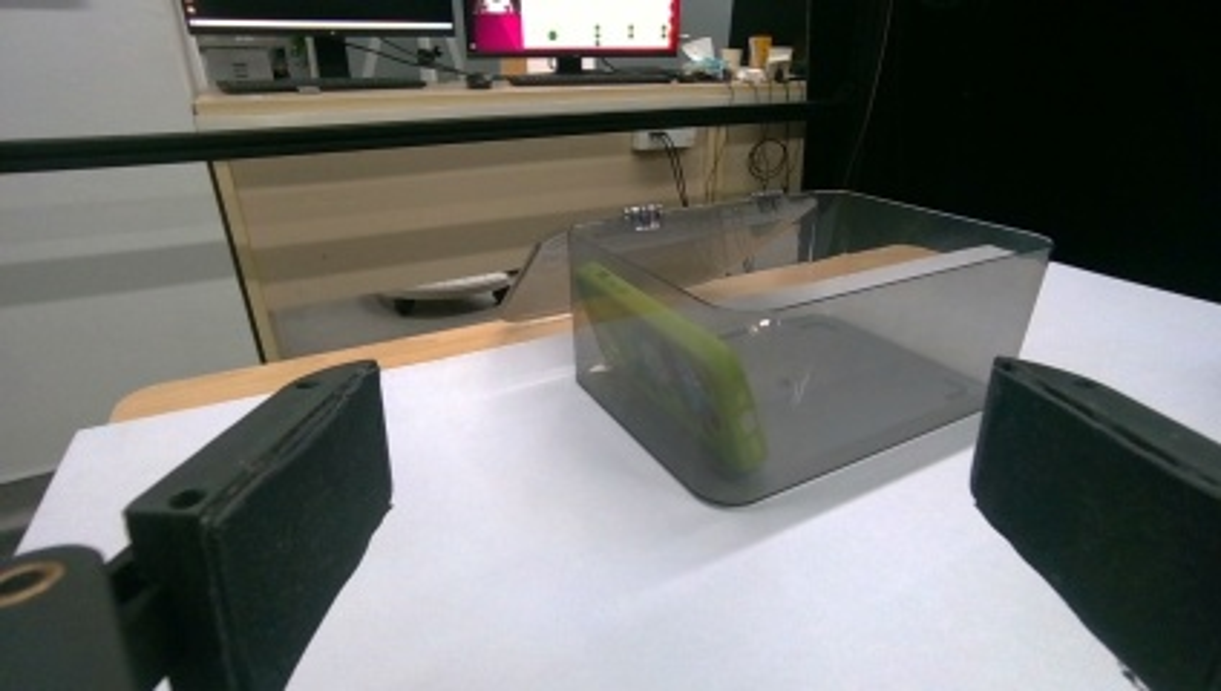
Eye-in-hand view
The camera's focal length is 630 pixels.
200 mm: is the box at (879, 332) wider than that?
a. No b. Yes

b

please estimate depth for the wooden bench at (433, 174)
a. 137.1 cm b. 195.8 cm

a

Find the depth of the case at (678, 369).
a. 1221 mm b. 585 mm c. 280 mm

c

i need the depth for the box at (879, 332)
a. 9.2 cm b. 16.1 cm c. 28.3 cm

c

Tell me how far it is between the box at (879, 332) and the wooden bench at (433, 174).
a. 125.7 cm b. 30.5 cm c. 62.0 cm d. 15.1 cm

a

